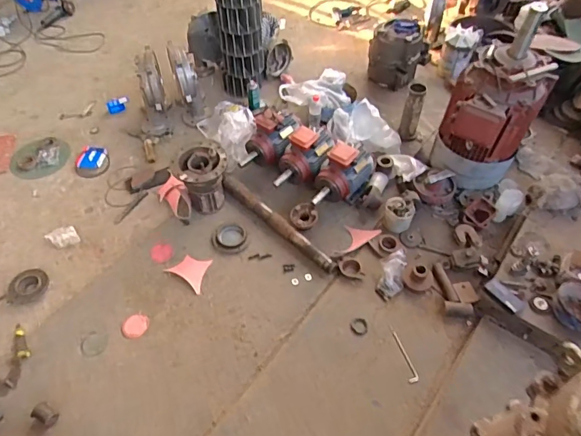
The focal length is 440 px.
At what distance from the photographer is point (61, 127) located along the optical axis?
7.641 feet

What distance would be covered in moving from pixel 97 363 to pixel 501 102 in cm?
170.5

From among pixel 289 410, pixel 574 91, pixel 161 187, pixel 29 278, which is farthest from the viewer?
pixel 574 91

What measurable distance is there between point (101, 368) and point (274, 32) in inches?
77.03

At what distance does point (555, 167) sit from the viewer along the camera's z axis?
7.005 feet

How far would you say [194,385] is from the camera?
56.43 inches

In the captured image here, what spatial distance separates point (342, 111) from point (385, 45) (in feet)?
1.552

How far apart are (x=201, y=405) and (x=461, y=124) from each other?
138.8cm

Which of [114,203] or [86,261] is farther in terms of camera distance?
[114,203]

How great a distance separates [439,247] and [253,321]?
2.656 ft

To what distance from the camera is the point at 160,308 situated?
1.656 metres

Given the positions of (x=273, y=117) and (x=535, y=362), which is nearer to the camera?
(x=535, y=362)

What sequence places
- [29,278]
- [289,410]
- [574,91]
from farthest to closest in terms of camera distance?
[574,91], [29,278], [289,410]

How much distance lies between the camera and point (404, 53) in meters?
2.274

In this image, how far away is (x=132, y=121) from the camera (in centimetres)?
233.7

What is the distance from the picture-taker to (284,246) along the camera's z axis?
1.821m

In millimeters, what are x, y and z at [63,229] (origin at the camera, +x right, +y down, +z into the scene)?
(-981, 51, 1876)

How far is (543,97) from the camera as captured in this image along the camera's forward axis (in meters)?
1.691

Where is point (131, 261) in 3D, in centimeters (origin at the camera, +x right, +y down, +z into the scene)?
(-65.9, 17.8, 179.7)

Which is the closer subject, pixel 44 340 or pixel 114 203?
pixel 44 340

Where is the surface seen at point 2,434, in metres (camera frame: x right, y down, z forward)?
(-0.902, 0.678, 1.348)

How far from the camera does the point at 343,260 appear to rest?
1.741m

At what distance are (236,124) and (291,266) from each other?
0.709 meters
